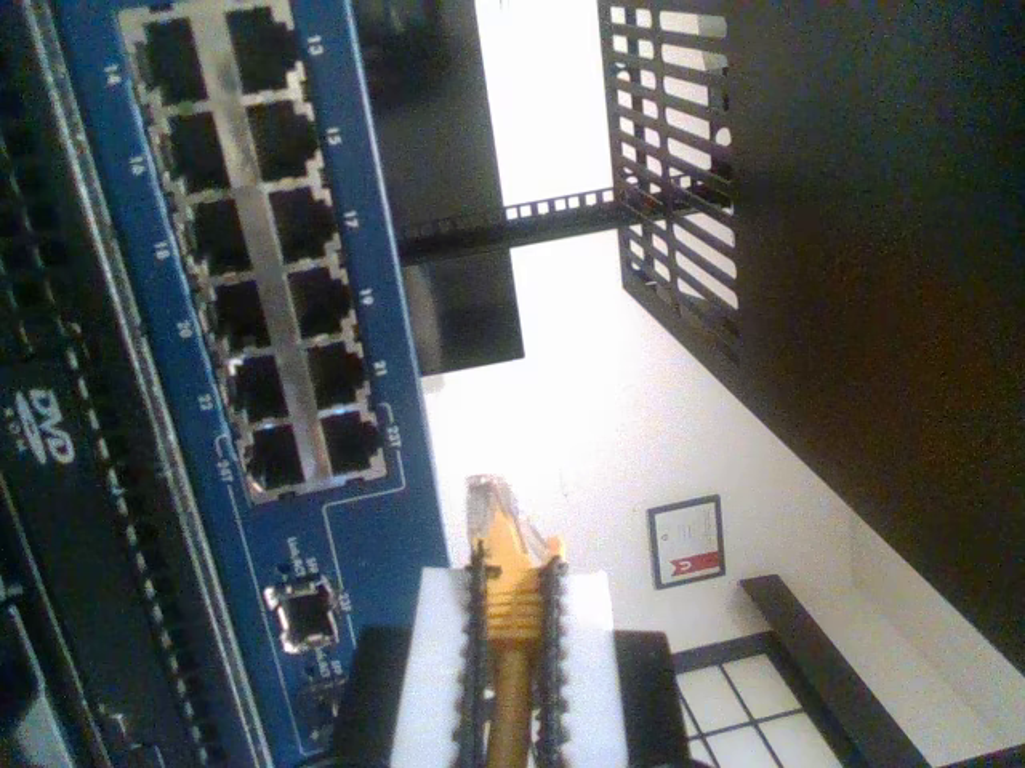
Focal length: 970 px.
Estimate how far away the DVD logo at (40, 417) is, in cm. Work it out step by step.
Actual size: about 1.2 cm
Endpoints: (31, 391), (55, 459)
Size in the image = sqrt((55 - 31)^2 + (459 - 391)^2) = 72 px
Distance from the camera = focal length * actual size / size in the image = 970 * 1.2 / 72 = 16.2 cm
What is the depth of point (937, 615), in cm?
296.4
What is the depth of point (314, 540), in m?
0.188
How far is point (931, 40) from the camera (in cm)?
25.6
